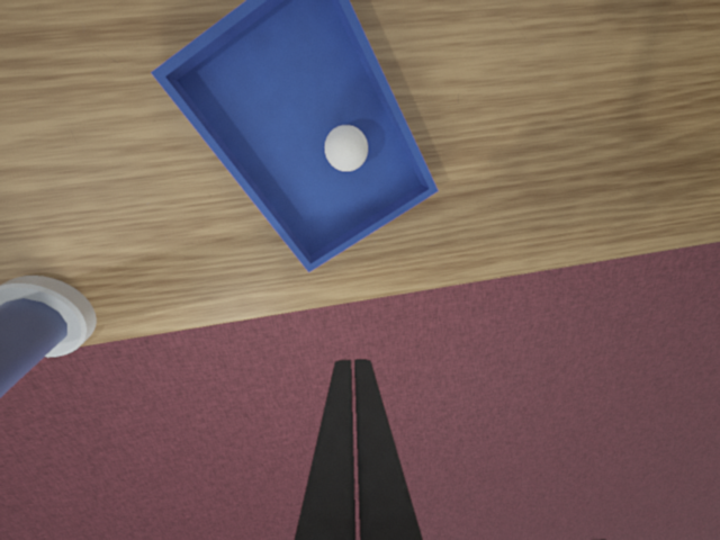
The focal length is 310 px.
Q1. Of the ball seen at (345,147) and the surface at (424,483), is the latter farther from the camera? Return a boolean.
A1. true

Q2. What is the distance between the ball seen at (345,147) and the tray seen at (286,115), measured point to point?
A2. The ball seen at (345,147) and the tray seen at (286,115) sit about 6.9 centimeters from each other.

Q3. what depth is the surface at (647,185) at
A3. The distance between the lens and the surface at (647,185) is 38.1 centimeters.

